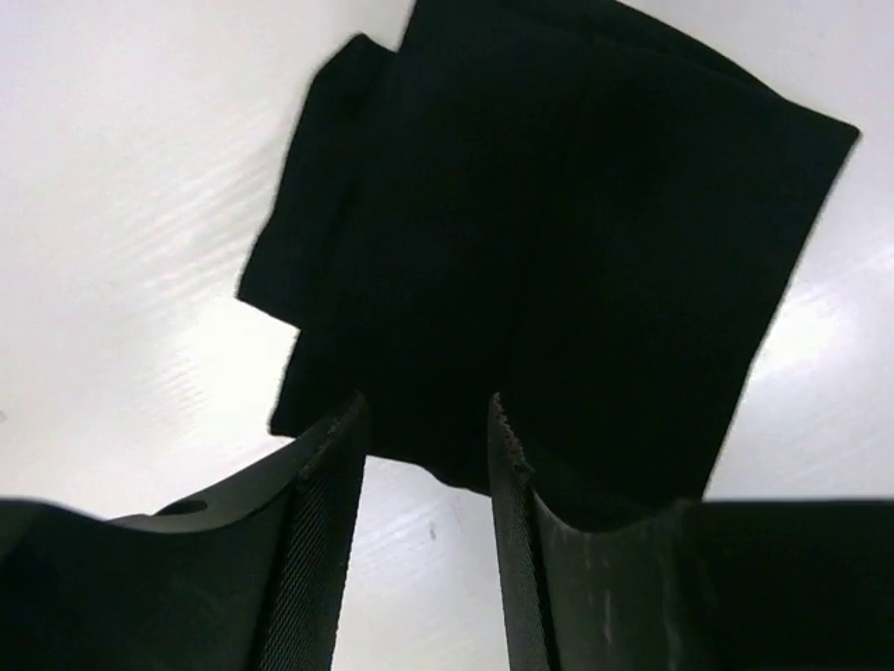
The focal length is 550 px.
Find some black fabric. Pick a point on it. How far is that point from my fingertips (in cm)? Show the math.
Where the fingertips would meet: pixel (424, 402), depth ≈ 14.9 cm
Black fabric: pixel (551, 206), depth ≈ 21.8 cm
Ahead = object depth - fingertip depth = 21.8 - 14.9 = 6.9 cm
Right of the fingertips ≈ 4.7 cm
Down from the fingertips ≈ -7.0 cm
Straight-line distance = sqrt(ahead^2 + right^2 + down^2) = sqrt(6.9^2 + 4.7^2 + (-7.0)^2) = 10.9 cm
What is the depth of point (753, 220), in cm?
22.3
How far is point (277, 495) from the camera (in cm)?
8.0
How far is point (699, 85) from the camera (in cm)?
21.1
